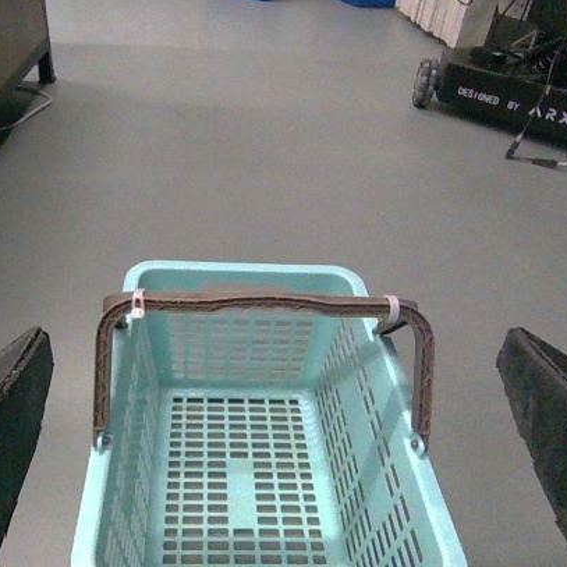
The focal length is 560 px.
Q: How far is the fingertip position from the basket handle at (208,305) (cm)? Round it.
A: 34 cm
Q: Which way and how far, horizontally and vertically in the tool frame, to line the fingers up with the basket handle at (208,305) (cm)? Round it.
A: left by 2 cm and down by 20 cm
